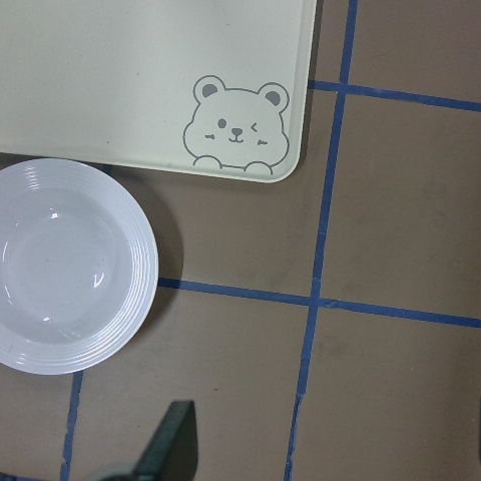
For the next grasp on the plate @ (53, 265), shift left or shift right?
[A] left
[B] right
A
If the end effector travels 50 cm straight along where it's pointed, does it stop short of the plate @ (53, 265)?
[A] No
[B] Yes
A
